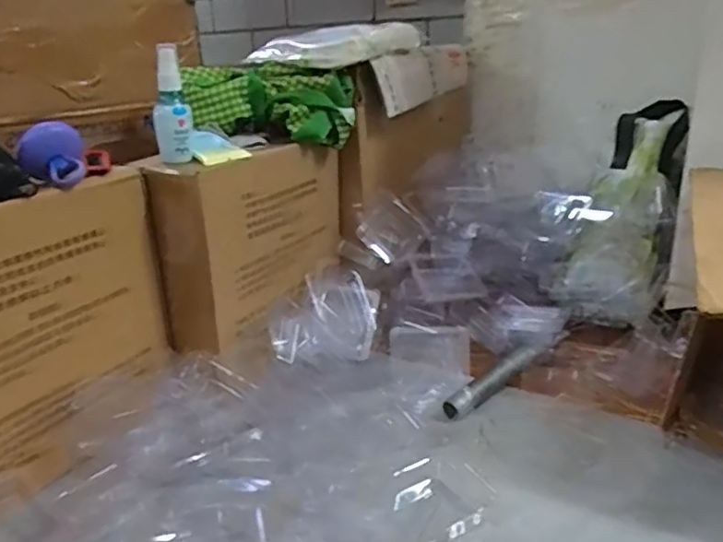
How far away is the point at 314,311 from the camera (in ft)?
2.482

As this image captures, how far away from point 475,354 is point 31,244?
54.0cm

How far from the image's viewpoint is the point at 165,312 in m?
0.693

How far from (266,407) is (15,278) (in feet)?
0.883

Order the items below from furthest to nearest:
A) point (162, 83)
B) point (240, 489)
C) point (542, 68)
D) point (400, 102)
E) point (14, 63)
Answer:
point (542, 68), point (400, 102), point (14, 63), point (162, 83), point (240, 489)

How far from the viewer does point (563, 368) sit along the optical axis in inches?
31.11

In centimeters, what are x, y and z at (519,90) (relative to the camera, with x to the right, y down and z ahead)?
(27.1, -31.0, 108.7)

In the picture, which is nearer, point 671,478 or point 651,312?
point 671,478

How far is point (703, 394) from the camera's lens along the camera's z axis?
2.297 ft

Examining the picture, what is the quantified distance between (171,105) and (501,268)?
0.583 m

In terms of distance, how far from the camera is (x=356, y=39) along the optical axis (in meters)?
0.776

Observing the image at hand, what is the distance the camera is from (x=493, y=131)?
3.688ft

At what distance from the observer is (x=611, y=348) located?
2.611 ft

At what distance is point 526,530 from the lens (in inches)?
21.08

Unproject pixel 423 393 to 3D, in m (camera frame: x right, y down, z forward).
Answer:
(0.069, 0.136, 0.699)

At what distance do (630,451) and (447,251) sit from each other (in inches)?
13.90

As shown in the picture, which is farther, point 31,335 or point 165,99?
point 165,99

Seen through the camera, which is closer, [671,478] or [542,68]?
[671,478]

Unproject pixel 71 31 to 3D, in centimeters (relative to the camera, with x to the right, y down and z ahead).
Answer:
(-37.2, -30.7, 78.4)

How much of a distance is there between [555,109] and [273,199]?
580 mm

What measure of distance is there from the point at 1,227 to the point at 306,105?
389mm

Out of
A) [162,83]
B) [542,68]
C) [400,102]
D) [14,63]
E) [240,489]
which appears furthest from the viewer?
[542,68]

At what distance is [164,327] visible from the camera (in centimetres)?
69.7
